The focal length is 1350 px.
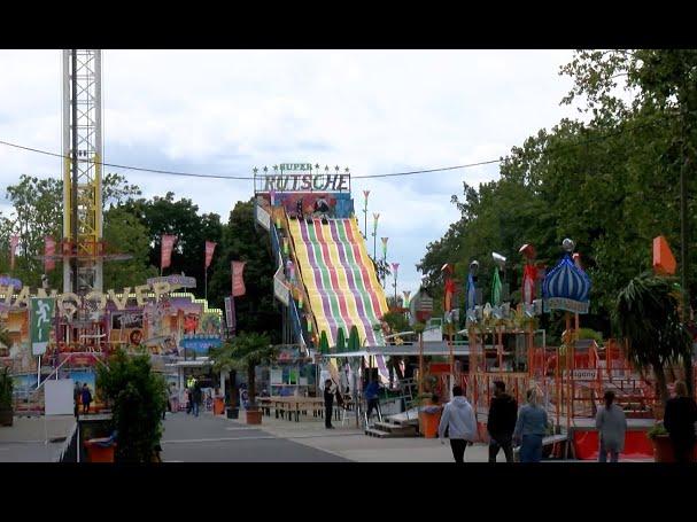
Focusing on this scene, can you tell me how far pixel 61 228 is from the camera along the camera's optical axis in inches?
3115

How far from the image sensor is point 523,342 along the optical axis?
33.8m

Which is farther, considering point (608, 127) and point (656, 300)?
point (608, 127)

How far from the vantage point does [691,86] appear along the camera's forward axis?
23.3 metres

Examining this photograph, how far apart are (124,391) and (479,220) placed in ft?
170

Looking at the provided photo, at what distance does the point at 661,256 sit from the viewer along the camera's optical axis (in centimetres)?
2617

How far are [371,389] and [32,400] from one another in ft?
66.7

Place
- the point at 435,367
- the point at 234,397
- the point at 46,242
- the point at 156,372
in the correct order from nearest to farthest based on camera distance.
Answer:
the point at 156,372
the point at 435,367
the point at 234,397
the point at 46,242

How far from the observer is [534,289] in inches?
1190

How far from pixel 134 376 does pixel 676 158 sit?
35.1ft

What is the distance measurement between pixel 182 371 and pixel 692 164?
145 ft

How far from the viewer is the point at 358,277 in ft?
218

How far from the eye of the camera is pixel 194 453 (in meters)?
28.1

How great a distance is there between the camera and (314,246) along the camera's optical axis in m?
70.0

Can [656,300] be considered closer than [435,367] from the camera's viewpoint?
Yes

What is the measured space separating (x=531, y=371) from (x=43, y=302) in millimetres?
13094

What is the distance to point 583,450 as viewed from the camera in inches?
943

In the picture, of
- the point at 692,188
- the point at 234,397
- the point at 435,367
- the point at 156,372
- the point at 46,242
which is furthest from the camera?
the point at 46,242

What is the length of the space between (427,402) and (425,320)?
3.17 meters

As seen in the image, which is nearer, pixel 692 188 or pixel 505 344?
pixel 692 188

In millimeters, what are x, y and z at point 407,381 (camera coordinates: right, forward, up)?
(1710, 39513, -3520)

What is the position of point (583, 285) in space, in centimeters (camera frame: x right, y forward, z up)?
(447, 2569, -46)

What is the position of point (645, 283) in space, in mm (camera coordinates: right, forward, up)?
(5032, 22890, -389)
